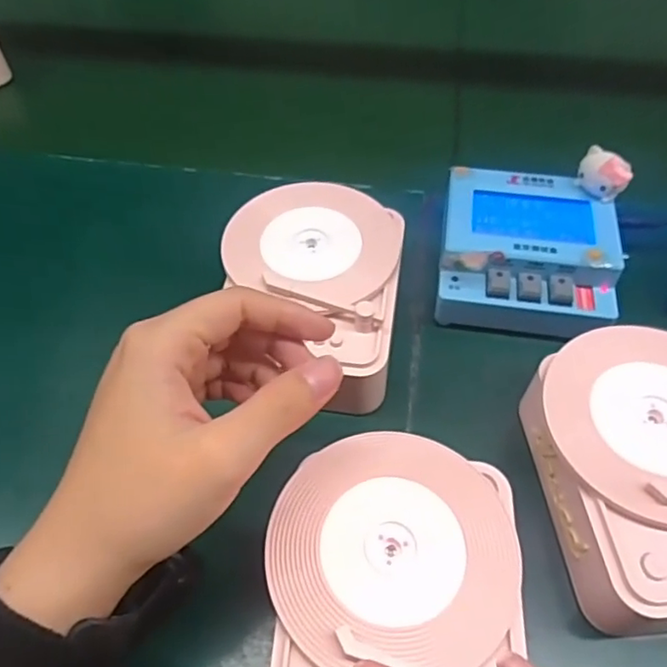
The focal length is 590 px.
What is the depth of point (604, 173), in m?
0.348
